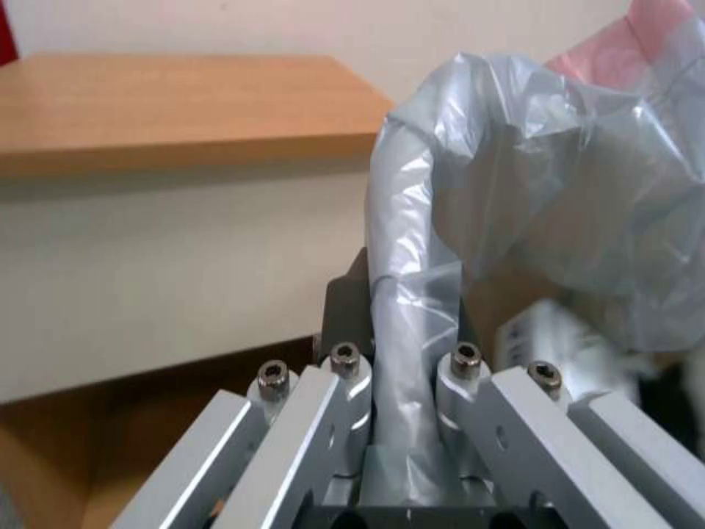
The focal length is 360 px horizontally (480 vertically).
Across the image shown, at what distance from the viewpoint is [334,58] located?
604 mm

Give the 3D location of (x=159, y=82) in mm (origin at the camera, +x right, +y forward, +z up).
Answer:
(-202, 374, 142)

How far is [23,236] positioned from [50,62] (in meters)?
0.28

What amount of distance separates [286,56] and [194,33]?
0.441 ft

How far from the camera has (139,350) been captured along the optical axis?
1.030ft

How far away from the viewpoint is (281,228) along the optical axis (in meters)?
0.31

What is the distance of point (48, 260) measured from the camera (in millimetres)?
259

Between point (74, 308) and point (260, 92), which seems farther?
point (260, 92)

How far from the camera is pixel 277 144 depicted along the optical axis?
0.27m

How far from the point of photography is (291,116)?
12.07 inches

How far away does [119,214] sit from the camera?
0.26 meters

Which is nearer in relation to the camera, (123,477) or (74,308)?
(74,308)

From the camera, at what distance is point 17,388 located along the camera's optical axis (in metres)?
0.29

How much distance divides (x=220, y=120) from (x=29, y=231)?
14.3 centimetres

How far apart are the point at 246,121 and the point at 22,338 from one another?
215mm

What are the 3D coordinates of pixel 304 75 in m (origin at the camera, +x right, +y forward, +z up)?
(-0.059, 0.441, 0.174)

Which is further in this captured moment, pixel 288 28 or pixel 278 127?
pixel 288 28

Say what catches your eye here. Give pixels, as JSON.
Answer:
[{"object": "grey film", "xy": [404, 324]}]
